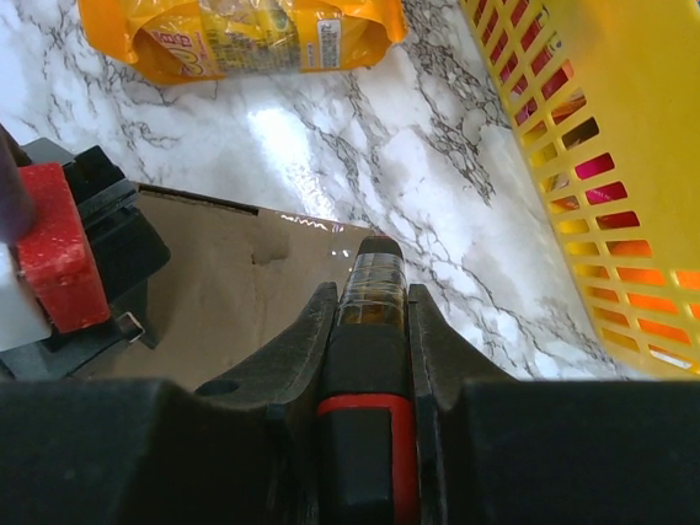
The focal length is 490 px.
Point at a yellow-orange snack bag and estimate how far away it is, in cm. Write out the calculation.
Location: (185, 7)
Edges: (80, 9), (401, 9)
Apparent size = 401 - 80 = 321 px
Physical size ≈ 17.5 cm
Distance from the camera = focal length × physical size / apparent size = 490 × 17.5 / 321 = 26.7 cm
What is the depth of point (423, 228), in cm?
32.0
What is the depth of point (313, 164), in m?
0.315
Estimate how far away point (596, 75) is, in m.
0.211
